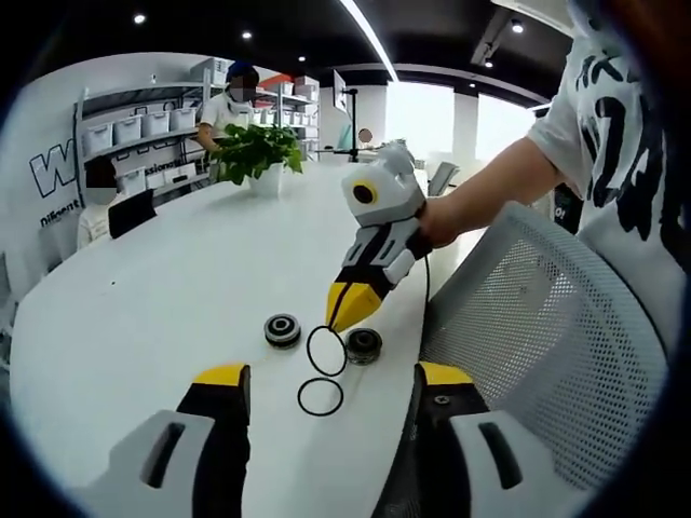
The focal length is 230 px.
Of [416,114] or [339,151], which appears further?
[416,114]

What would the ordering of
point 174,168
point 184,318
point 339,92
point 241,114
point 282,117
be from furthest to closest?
point 282,117 → point 174,168 → point 339,92 → point 241,114 → point 184,318

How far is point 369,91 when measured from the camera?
4.423 metres

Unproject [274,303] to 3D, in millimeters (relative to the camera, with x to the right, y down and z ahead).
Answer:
(-96, 59, 311)

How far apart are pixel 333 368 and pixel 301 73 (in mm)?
5492

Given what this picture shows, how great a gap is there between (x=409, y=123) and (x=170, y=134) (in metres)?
4.829

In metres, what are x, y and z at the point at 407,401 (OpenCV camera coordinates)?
(0.064, 0.137, 0.187)

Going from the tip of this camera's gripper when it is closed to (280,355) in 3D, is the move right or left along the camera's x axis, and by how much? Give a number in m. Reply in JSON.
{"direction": "left", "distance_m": 0.073}

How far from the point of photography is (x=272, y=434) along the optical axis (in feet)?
0.511

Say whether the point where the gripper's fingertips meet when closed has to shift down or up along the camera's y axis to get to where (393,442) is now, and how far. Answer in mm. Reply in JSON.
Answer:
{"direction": "down", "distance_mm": 101}

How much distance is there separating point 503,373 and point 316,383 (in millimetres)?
182

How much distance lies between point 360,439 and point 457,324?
0.175 metres

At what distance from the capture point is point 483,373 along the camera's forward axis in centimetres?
17.0

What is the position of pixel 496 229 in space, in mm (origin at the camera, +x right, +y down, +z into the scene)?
(187, -40, 230)

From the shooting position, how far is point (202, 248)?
45.8 centimetres

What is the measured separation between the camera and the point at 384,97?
4.370m

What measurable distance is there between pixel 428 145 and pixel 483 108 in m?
1.756

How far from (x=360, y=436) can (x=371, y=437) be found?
11 millimetres

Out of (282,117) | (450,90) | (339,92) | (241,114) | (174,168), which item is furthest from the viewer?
(450,90)

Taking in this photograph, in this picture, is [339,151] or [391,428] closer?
[391,428]

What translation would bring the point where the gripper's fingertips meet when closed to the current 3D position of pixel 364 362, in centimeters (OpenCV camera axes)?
(2.0, 4.7, 10.9)

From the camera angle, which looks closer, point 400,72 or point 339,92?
point 339,92

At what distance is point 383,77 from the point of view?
4058 millimetres

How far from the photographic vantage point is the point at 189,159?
2.263m

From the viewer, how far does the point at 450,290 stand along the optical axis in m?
0.287

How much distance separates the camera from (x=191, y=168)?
209.3cm

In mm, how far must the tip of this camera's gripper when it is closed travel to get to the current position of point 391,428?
112
